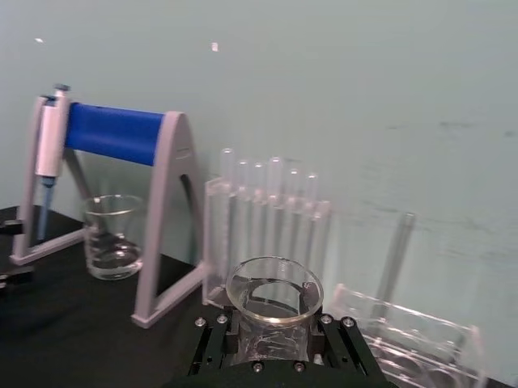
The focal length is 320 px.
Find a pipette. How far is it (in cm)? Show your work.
Pixel: (54, 117)
Opposite edges: (38, 238), (59, 84)
Size in pixels = √((59 - 38)² + (238 - 84)²) = 155 px
Physical size ≈ 22.9 cm
Distance = focal length · physical size / size in pixels = 320 · 22.9 / 155 = 47.3 cm
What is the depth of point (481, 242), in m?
0.338
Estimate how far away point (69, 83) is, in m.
0.598
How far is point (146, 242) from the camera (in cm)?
39.9
